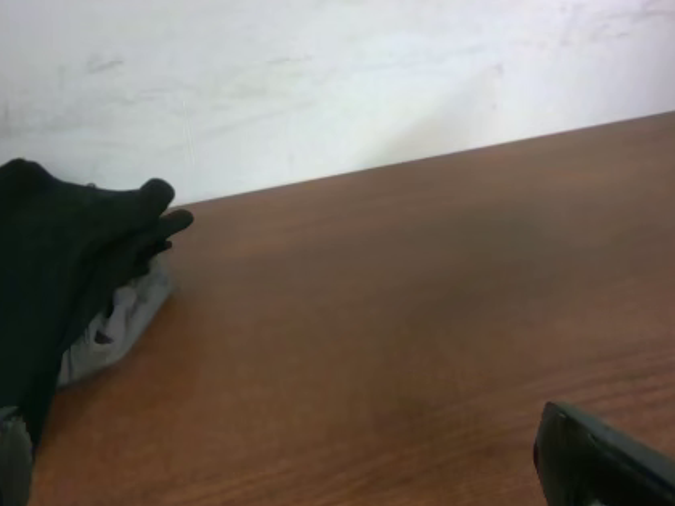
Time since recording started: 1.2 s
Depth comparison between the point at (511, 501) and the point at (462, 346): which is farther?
point at (462, 346)
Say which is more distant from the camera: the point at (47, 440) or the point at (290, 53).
point at (290, 53)
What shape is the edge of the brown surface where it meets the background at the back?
A straight line
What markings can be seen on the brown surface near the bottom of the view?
It has faint, darker streaks that look like wood grain.
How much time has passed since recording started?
1.2 s
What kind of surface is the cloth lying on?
A brown, wood-look surface
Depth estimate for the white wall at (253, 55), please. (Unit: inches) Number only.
21.6
